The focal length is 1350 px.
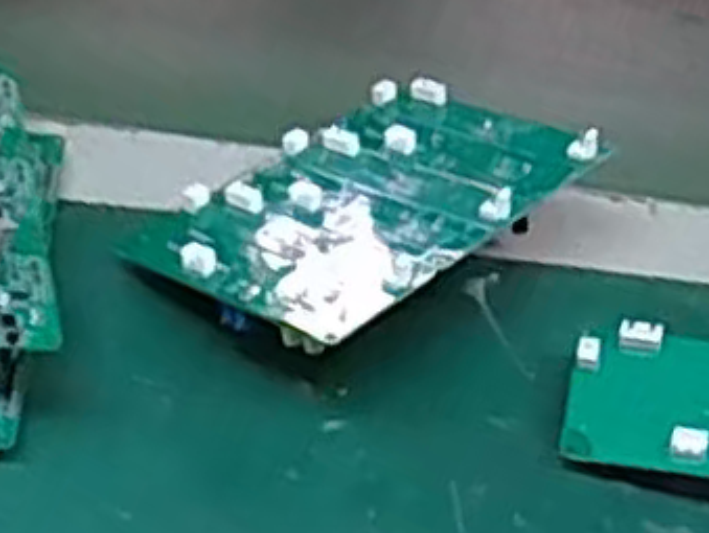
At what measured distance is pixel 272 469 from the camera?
40.4 centimetres

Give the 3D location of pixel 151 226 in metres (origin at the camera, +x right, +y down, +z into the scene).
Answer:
(-0.070, -0.014, 0.466)

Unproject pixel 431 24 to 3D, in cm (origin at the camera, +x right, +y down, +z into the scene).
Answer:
(3.5, -10.9, 61.2)

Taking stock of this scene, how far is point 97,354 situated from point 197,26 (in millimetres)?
214

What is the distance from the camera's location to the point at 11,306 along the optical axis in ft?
1.283

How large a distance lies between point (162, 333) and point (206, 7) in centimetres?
21.5

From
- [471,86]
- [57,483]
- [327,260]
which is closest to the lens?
[57,483]

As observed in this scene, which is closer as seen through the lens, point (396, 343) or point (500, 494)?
point (500, 494)

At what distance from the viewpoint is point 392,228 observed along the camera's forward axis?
44.3cm

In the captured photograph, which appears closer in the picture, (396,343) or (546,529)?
(546,529)

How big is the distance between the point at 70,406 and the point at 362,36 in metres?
0.253

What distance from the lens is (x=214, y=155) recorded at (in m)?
0.517

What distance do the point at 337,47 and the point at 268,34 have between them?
0.031 metres

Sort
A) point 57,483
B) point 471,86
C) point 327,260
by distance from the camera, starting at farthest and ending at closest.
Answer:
1. point 471,86
2. point 327,260
3. point 57,483

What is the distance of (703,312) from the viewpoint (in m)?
0.475

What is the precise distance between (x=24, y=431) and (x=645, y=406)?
0.190 meters

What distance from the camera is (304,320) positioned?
40.9 cm

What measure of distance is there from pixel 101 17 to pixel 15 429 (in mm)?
246

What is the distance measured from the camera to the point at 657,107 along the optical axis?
0.596 meters

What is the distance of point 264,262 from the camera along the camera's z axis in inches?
17.09

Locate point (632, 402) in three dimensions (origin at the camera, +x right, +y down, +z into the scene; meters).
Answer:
(0.086, 0.042, 0.420)

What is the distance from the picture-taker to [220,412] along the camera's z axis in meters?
0.417
